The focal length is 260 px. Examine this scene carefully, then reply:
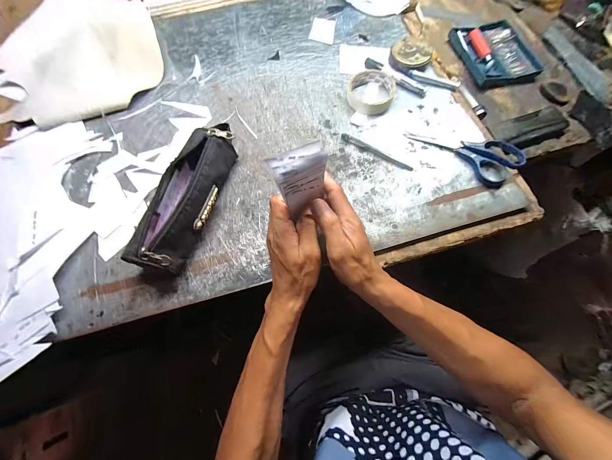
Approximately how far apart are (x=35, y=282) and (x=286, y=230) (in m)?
0.358

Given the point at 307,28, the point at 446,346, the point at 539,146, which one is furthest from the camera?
the point at 307,28

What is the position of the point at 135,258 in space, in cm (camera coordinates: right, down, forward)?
(-20.9, 3.5, 31.6)

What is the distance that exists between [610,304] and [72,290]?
205.0cm

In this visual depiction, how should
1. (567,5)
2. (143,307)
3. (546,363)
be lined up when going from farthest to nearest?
(546,363) → (567,5) → (143,307)

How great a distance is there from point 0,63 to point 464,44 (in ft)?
2.996

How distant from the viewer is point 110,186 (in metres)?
0.424

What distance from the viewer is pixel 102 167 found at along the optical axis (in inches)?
17.09

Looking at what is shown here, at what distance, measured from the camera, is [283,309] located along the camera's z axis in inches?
11.70

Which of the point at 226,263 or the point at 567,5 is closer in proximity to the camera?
the point at 226,263

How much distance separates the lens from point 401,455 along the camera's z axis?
11.37 inches

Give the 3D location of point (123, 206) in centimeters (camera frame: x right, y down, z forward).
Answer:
(-29.0, -3.6, 41.0)

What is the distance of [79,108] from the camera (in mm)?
456

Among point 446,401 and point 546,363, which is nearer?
point 446,401

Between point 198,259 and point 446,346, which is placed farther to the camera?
point 198,259

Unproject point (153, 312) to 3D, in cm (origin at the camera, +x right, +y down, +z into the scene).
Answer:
(-20.7, 11.2, 35.1)

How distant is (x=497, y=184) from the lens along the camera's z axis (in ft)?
1.286

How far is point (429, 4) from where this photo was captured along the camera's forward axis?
0.607 metres

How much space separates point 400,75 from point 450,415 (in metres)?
0.568

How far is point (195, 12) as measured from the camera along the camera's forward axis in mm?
571

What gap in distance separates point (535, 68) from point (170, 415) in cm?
158.0

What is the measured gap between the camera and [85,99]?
462mm

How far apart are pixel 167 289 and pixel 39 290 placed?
6.40 inches
